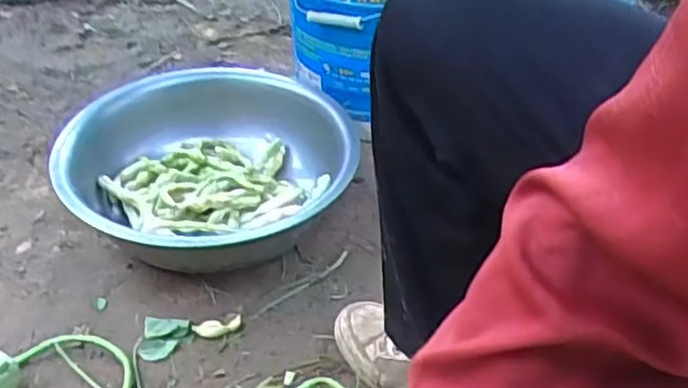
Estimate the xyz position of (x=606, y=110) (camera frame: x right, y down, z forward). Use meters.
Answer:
(0.108, -0.034, 0.290)

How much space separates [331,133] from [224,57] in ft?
1.23

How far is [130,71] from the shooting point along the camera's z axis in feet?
3.70

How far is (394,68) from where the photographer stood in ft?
1.35

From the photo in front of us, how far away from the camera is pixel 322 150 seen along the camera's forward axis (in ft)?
3.01

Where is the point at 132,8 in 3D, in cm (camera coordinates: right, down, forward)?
(-37.9, -33.3, 126.5)

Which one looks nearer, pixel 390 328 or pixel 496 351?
pixel 496 351

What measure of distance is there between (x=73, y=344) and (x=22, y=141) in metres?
0.39

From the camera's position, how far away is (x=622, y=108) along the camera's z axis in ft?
0.89

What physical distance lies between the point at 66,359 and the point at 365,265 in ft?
1.12

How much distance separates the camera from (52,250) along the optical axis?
82.8 centimetres

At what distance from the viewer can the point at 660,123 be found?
0.814 ft

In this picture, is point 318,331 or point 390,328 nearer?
point 390,328

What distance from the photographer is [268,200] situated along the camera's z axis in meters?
0.86

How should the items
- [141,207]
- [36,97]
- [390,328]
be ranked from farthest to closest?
[36,97]
[141,207]
[390,328]

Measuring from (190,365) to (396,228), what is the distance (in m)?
0.31

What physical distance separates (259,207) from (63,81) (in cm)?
44.0

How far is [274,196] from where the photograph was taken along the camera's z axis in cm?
86.9

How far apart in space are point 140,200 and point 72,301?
0.14 metres

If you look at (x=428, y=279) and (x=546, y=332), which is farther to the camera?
(x=428, y=279)

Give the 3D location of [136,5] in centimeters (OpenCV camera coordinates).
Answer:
(-37.6, -34.1, 127.6)

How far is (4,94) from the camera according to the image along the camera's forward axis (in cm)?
105.8

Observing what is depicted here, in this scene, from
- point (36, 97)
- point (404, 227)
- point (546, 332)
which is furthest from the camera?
point (36, 97)
